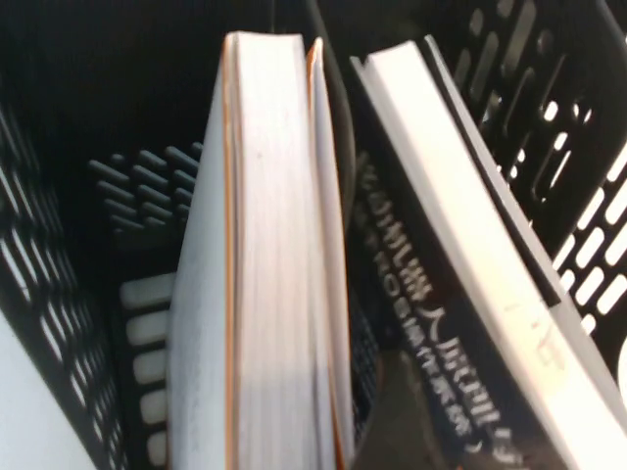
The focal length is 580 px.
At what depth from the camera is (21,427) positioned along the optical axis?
346 millimetres

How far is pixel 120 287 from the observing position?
1.159 feet

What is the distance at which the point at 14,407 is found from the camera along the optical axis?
34.9 centimetres

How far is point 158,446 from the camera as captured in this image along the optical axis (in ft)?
1.073

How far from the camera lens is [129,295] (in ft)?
1.154

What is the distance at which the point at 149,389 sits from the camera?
33.7 cm

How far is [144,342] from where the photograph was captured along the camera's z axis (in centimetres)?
34.4

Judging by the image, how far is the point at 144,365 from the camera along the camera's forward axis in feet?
1.118

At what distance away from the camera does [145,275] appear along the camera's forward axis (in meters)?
0.359
